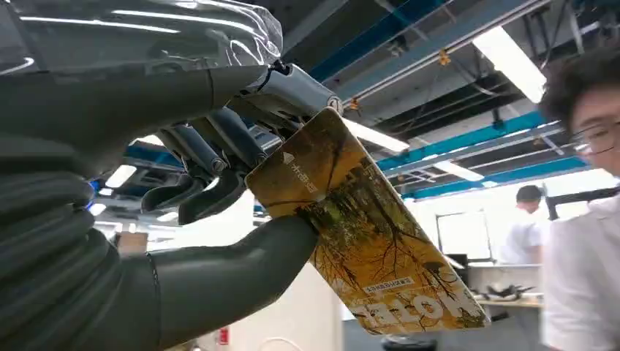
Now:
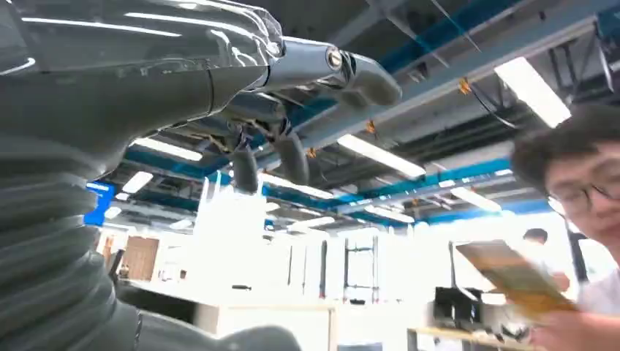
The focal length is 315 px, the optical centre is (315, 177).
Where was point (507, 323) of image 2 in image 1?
[493, 284]
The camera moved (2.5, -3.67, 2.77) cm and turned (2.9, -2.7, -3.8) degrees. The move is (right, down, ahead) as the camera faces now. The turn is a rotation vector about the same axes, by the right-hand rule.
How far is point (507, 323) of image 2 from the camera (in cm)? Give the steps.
In image 1: (493, 284)
Lens distortion: small
Without the rotation = (493, 284) rotated by (-2.9, 2.7, 3.8) degrees = (509, 318)
Shift in y = 318 - 323 = -5 px, too small to triangulate
Depth ~ 206.0 cm
